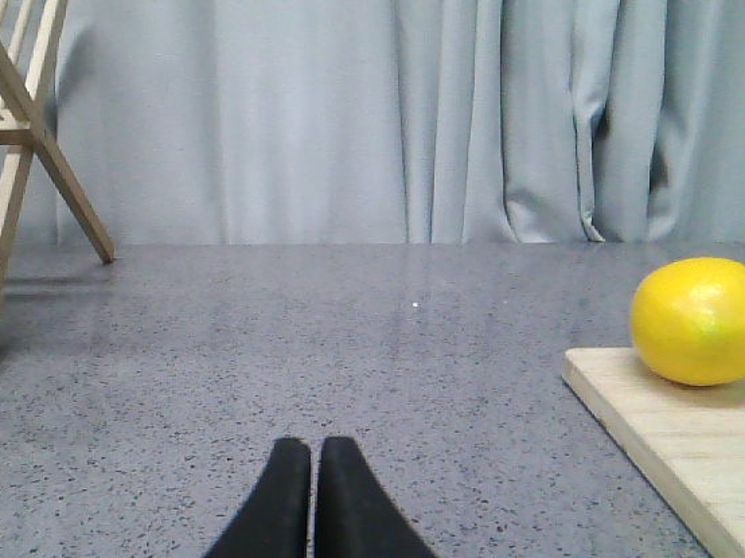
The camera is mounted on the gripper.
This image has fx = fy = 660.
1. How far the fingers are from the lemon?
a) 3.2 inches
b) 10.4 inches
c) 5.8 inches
b) 10.4 inches
